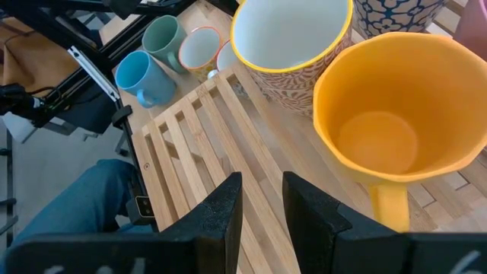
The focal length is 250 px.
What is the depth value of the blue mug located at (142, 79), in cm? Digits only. 46.2
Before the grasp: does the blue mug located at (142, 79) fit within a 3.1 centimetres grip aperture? No
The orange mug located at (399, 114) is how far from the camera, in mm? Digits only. 203
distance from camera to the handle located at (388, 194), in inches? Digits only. 5.6
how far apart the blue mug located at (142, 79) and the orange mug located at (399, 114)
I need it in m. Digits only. 0.420
